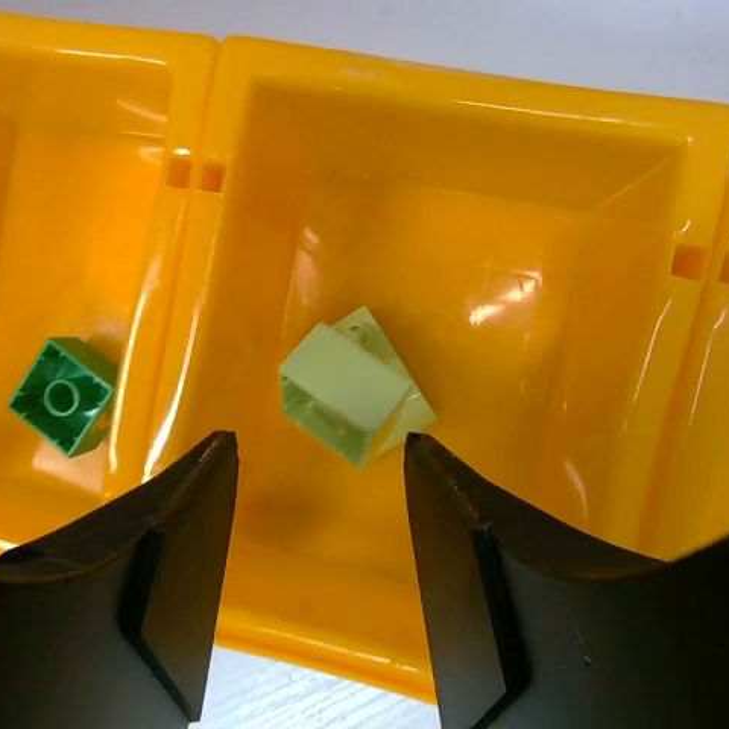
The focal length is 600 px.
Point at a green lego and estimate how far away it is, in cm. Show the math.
Pixel: (61, 398)
Edges: (44, 435), (97, 354)
Apparent span = √((97 - 44)² + (435 - 354)²) = 97 px
Real span ≈ 3.4 cm
Depth = focal length · real span / apparent span = 600 · 3.4 / 97 = 21.0 cm
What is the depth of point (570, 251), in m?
0.202
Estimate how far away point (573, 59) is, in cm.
20.3
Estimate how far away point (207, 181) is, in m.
0.145
